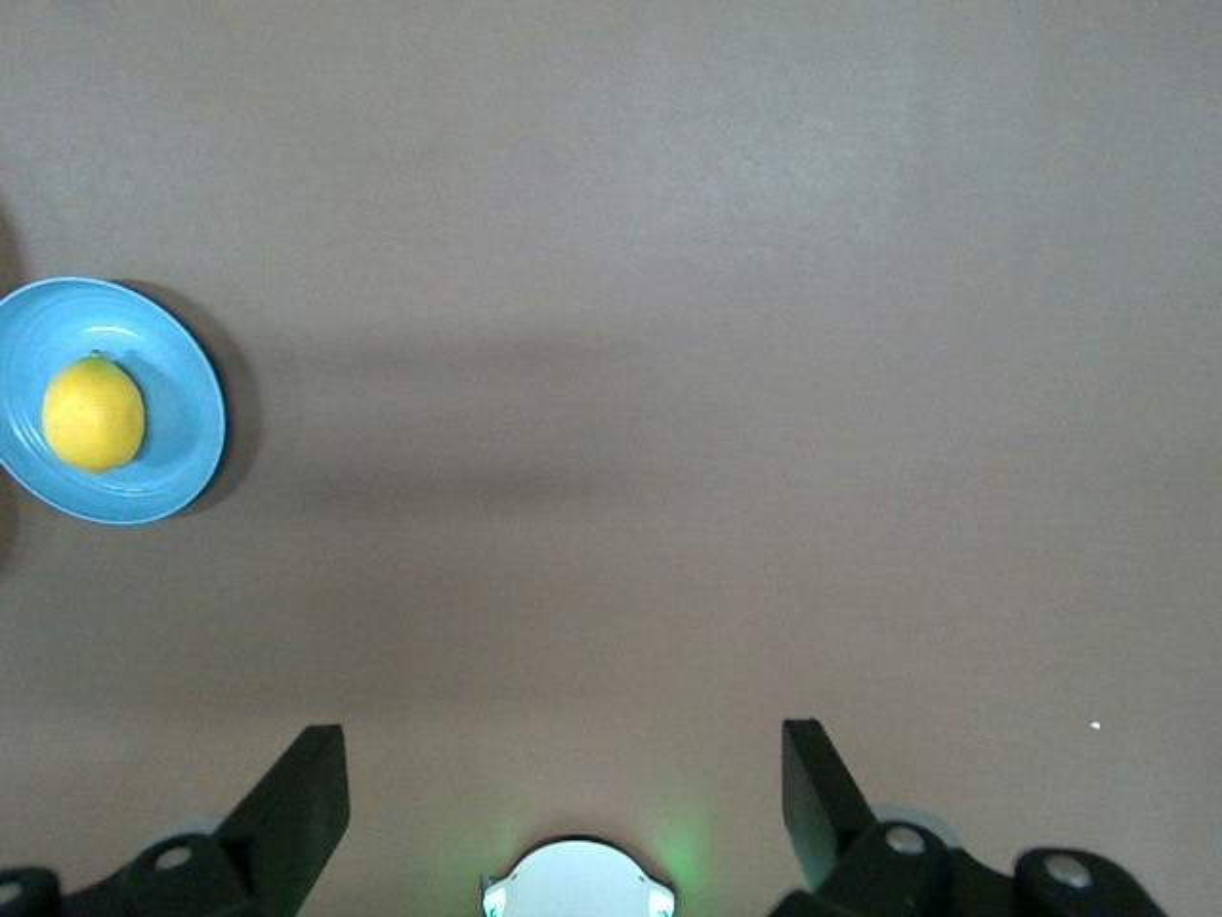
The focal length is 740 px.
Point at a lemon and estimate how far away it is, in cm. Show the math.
Location: (90, 413)
Opposite edges: (64, 461), (124, 372)
Size in pixels = √((124 − 64)² + (461 − 372)²) = 107 px
Real size ≈ 7.8 cm
Depth = focal length × real size ÷ size in pixels = 740 × 7.8 ÷ 107 = 53.9 cm
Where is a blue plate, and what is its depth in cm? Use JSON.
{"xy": [188, 430], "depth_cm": 58.7}
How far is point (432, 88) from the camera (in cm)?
52.6
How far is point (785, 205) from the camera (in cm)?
54.4
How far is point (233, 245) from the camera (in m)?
0.560
